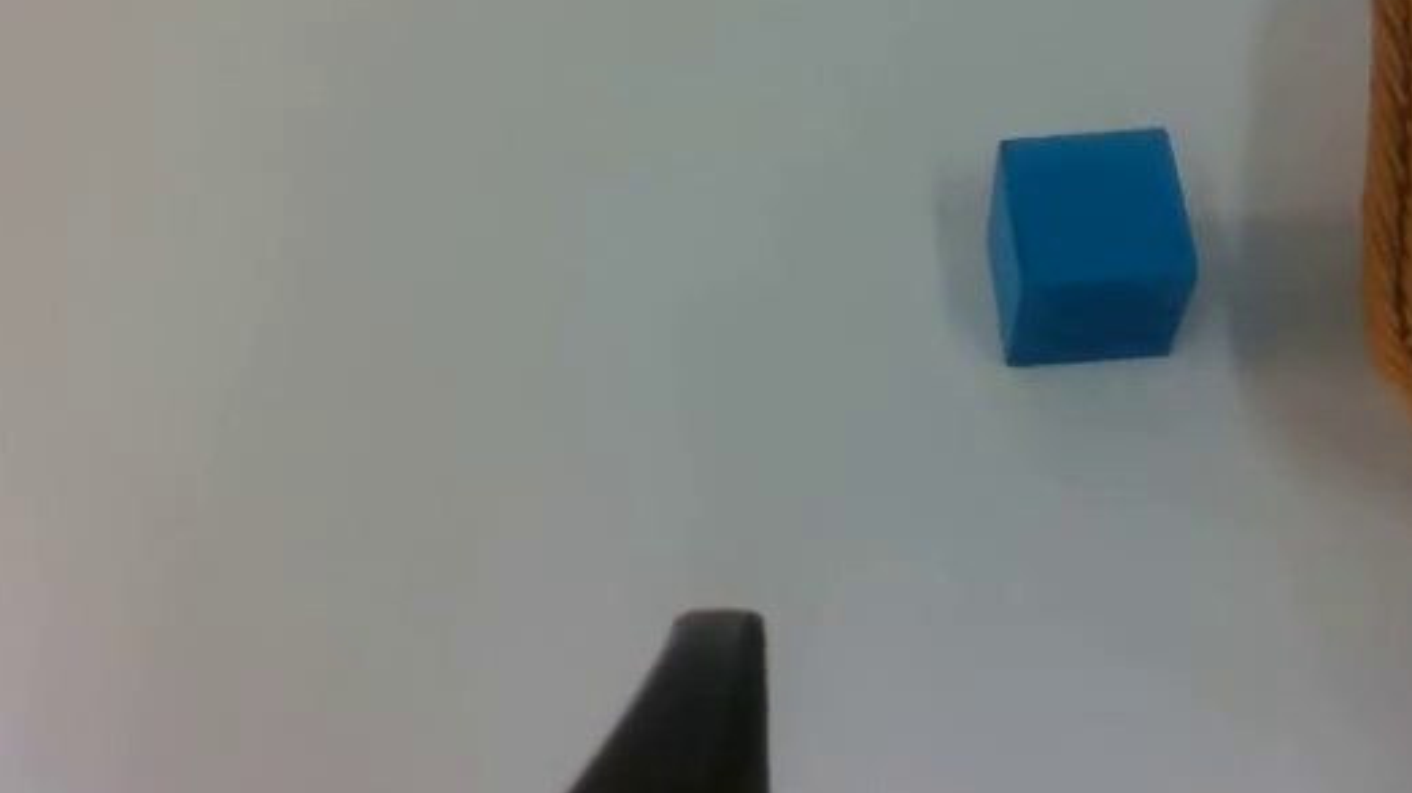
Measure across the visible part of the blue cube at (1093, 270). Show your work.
Real size ≈ 6.5 cm
Edge pixels: (1082, 133), (1101, 358)
Size in pixels = √((1101 - 1082)² + (358 - 133)²) = 226 px
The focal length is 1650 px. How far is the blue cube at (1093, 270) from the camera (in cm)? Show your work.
Depth = focal length · real size / size in pixels = 1650 · 6.5 / 226 = 47.5 cm
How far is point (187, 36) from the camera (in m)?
0.561
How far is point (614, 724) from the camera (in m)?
0.430
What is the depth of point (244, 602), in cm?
45.0
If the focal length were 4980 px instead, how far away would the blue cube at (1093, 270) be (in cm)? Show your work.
Depth = focal length · real size / size in pixels = 4980 · 6.5 / 226 = 143.2 cm
